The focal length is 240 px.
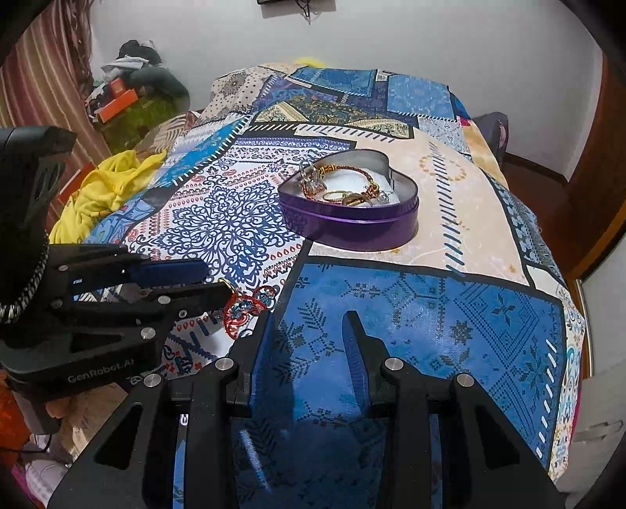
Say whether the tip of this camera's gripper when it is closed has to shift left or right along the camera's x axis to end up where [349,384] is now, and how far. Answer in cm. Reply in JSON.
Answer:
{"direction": "right", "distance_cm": 2.1}

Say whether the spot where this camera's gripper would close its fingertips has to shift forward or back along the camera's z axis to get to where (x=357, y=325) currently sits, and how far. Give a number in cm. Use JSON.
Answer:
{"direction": "back", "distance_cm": 2.5}

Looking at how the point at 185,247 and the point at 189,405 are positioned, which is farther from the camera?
the point at 185,247

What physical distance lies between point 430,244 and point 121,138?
6.221 feet

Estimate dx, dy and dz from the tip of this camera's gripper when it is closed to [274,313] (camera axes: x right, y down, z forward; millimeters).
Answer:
(-20, -3, 17)

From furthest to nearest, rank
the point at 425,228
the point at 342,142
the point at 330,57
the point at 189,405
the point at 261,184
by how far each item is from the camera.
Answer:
the point at 330,57 → the point at 342,142 → the point at 261,184 → the point at 425,228 → the point at 189,405

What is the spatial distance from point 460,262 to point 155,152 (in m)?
1.127

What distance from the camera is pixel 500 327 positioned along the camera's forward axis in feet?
0.331

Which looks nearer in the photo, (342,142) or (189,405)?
(189,405)

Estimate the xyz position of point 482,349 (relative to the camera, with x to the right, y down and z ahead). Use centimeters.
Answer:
(9.5, 4.8, 9.7)

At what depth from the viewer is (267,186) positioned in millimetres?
242

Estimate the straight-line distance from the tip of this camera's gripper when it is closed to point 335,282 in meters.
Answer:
0.035

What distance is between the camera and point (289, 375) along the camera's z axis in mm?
116

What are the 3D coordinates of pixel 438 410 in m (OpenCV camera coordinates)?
(0.045, 0.051, 0.061)

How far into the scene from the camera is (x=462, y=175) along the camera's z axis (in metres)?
0.204

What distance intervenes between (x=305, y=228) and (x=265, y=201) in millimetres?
71

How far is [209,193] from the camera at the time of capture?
0.816 feet

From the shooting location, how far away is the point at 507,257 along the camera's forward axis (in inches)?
5.20

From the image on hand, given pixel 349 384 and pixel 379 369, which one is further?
pixel 349 384

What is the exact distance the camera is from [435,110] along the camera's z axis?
1.618 feet

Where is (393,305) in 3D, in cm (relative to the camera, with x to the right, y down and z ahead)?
(5.0, 2.6, 12.8)

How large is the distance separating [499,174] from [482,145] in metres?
0.111

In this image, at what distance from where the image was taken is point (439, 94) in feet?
1.630

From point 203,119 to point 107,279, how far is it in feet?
2.073

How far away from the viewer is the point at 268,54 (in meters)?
1.054

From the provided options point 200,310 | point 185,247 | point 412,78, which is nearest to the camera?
point 200,310

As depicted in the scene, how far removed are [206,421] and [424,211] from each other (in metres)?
0.193
